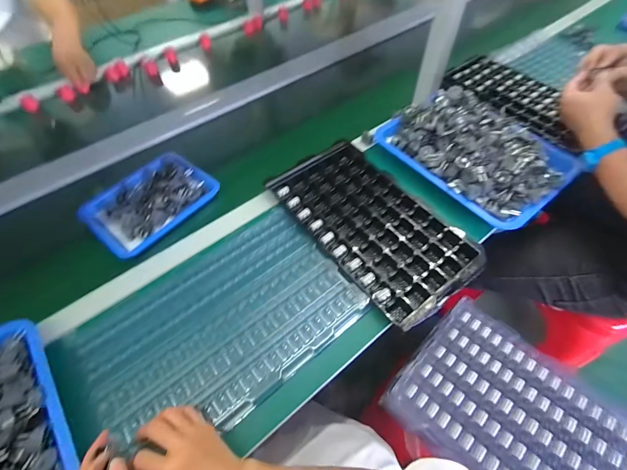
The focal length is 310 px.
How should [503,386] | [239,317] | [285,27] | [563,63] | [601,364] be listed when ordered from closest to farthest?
[239,317] → [503,386] → [563,63] → [285,27] → [601,364]

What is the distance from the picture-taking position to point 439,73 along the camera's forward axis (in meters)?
0.677

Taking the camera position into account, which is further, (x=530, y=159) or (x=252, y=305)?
(x=530, y=159)

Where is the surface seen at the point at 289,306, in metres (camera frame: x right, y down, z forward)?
(-0.036, 0.108, 0.469)

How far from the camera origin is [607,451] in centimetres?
45.4

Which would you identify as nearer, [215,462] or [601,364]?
[215,462]

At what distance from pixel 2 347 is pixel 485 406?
708 mm

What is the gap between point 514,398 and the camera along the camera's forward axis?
49.8 cm

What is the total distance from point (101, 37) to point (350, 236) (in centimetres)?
102.4

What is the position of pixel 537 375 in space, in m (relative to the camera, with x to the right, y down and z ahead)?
(0.374, 0.235, 0.520)

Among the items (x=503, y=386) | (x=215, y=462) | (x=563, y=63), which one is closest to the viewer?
(x=215, y=462)

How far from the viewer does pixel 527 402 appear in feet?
1.645

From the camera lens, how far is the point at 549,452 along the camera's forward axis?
455 mm

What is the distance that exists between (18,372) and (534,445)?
0.721 m

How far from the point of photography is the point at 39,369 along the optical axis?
1.331 ft

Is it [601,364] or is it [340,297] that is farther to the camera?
[601,364]

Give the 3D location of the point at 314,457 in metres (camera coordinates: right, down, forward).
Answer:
(0.002, 0.359, 0.503)

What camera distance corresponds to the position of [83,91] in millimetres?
861

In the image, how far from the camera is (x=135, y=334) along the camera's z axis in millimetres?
452

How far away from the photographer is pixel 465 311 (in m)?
0.586

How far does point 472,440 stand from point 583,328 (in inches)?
20.43

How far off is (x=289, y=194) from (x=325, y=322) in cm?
25.0

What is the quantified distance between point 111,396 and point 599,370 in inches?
79.21
